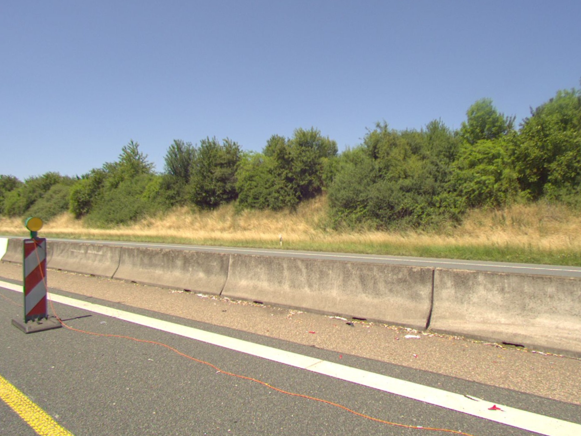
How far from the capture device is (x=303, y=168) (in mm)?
38728

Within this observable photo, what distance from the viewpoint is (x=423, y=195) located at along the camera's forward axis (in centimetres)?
2895

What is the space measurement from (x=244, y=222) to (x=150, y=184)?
20.3m

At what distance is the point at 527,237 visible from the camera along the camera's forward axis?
21.0 m

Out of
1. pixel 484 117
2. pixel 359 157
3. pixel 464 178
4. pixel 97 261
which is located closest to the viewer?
pixel 97 261

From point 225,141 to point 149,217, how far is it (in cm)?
1252

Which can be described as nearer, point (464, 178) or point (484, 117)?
point (464, 178)

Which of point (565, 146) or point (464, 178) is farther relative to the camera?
point (464, 178)

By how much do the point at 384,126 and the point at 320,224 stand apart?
10.0 meters

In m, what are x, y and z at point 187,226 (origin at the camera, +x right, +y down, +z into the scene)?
(-10.32, 0.80, 43.29)

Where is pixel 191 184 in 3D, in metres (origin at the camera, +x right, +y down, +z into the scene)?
(-11.71, -3.85, 50.79)

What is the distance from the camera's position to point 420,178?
29.2 meters

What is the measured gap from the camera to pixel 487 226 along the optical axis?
25.9 meters

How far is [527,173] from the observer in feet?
85.6

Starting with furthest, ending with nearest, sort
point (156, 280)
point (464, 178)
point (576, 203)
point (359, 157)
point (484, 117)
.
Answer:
point (484, 117) > point (359, 157) > point (464, 178) > point (576, 203) > point (156, 280)

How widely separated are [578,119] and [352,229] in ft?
60.8

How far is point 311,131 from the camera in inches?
1604

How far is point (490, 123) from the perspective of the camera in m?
36.3

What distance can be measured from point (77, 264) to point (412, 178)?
76.6 ft

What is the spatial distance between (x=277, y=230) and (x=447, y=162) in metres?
14.3

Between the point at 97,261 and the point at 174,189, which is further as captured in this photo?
the point at 174,189

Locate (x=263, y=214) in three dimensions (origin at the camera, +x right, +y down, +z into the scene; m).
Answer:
(-2.50, -0.31, 39.93)

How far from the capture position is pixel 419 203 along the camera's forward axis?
1110 inches
